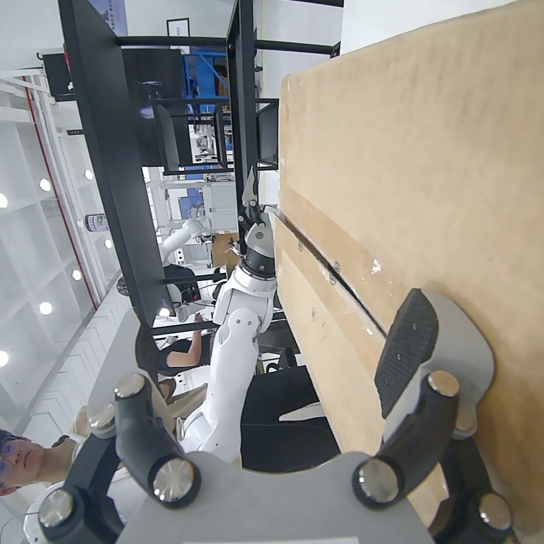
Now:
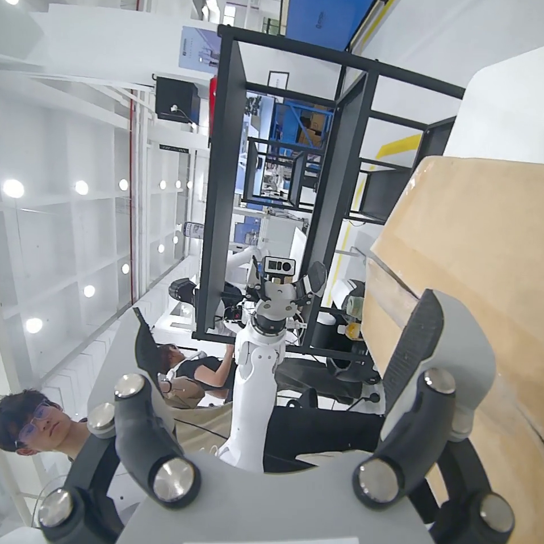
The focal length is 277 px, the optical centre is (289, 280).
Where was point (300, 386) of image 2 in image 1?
[275, 350]
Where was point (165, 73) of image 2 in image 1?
[50, 49]
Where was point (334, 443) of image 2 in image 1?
[312, 394]
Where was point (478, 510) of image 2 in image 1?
on the gripper
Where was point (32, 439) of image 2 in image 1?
[7, 476]
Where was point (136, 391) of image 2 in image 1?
on the gripper
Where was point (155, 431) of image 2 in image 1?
on the gripper
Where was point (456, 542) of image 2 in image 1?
on the gripper
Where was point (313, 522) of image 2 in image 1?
on the gripper
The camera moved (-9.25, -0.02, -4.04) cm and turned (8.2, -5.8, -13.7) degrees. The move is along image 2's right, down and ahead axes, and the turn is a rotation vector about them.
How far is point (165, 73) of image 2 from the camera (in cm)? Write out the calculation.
Match in image 1: (50, 49)
Lens distortion: too large to triangulate
Estimated depth ≈ 318.6 cm
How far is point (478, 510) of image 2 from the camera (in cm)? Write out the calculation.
Match in image 1: it moves with the camera, so can't triangulate
Estimated depth ≈ 6.1 cm
